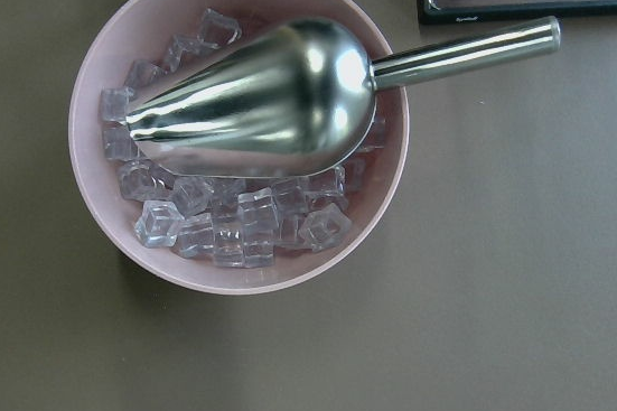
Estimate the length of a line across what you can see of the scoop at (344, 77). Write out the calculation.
True span ≈ 7.0 cm
Opposite edges: (320, 18), (366, 132)
Span in pixels = sqrt((366 - 320)^2 + (132 - 18)^2) = 123 px
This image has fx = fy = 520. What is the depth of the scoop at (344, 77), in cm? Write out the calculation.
Distance = focal length * true span / span in pixels = 520 * 7.0 / 123 = 29.6 cm
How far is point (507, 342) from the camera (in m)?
0.387
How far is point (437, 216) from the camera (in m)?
0.395
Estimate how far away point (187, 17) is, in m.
0.345
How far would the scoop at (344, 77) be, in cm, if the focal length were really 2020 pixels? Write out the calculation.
Distance = focal length * true span / span in pixels = 2020 * 7.0 / 123 = 115.0 cm
